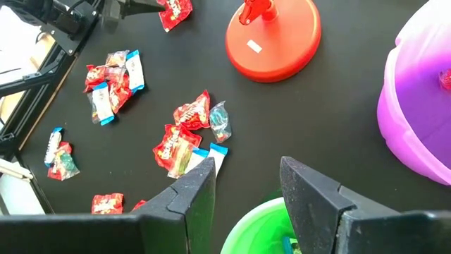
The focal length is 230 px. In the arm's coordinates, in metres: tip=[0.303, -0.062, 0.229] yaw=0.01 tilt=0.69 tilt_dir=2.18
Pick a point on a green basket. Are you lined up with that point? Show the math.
Green basket: pixel (257, 240)
Going straight down, the gripper lands at: (309, 171)
Gap right in the image ~ -0.054 m
Gap up in the image ~ -0.079 m
Image right, in the arm's axes = (cos(yaw), sin(yaw)) = (cos(0.01), sin(0.01)) = (1.000, 0.010)
Image up, in the arm's axes = (-sin(yaw), cos(yaw)) = (-0.010, 1.000)
Move = gap right * image right + gap up * image up = -0.054 * (1.000, 0.010) + (-0.079) * (-0.010, 1.000) = (-0.053, -0.080) m
New position = tip + move = (0.303, -0.062) + (-0.053, -0.080) = (0.250, -0.142) m
Length of the move = sqrt((-0.053)**2 + (-0.080)**2) = 0.096 m
Lined up (within 0.02 m)? 0.096 >= 0.02, so no
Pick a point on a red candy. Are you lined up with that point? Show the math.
Red candy: pixel (192, 113)
Going straight down, the gripper lands at: (309, 171)
Gap right in the image ~ -0.179 m
Gap up in the image ~ 0.096 m
Image right, in the arm's axes = (cos(yaw), sin(yaw)) = (cos(0.01), sin(0.01)) = (1.000, 0.010)
Image up, in the arm's axes = (-sin(yaw), cos(yaw)) = (-0.010, 1.000)
Move = gap right * image right + gap up * image up = -0.179 * (1.000, 0.010) + 0.096 * (-0.010, 1.000) = (-0.180, 0.094) m
New position = tip + move = (0.303, -0.062) + (-0.180, 0.094) = (0.123, 0.032) m
Length of the move = sqrt((-0.180)**2 + 0.094**2) = 0.203 m
Lined up (within 0.02 m)? 0.203 >= 0.02, so no
